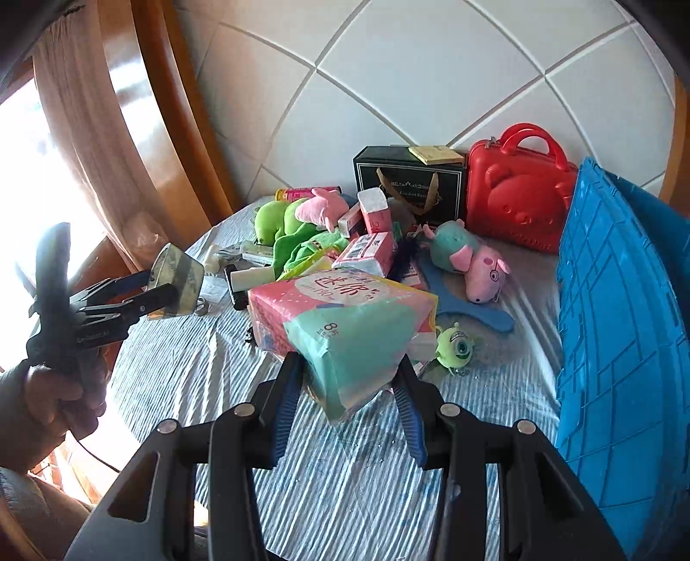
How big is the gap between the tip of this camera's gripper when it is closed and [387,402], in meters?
0.295

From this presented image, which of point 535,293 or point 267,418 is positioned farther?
point 535,293

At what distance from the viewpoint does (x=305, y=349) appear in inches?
4.30

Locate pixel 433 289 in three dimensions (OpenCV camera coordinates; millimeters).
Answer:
(176, -9, 504)

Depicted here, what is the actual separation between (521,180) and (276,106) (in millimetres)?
692

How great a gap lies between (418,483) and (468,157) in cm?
65.8

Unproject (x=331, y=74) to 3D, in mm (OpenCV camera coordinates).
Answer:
(-32, -575, 526)

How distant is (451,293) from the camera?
493mm

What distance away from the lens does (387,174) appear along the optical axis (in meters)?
0.582

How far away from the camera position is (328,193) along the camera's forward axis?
0.536 metres

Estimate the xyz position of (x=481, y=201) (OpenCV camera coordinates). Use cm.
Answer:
(30.3, -20.4, 50.8)

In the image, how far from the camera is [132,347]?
0.541 metres

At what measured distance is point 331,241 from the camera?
1.791 ft

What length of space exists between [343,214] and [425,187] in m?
0.209

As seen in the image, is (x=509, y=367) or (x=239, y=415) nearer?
(x=239, y=415)

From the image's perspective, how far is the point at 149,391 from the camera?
1.481ft

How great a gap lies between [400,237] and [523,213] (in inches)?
11.13

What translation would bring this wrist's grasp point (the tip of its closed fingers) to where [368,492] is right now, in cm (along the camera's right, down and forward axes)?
(3.3, 24.1, 16.9)

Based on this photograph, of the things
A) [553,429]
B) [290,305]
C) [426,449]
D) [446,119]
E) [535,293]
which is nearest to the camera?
[426,449]

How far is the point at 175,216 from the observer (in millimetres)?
1004

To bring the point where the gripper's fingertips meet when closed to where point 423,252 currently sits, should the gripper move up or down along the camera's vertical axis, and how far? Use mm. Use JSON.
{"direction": "up", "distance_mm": 126}

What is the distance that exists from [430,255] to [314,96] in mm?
538

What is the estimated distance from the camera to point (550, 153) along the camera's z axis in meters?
0.393

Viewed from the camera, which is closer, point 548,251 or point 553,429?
point 553,429

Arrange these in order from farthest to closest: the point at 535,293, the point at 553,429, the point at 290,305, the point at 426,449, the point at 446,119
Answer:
the point at 446,119, the point at 535,293, the point at 553,429, the point at 290,305, the point at 426,449

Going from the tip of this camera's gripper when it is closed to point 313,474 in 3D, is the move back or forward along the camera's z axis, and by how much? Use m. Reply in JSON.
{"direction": "forward", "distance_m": 0.198}

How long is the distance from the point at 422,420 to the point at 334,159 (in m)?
0.794
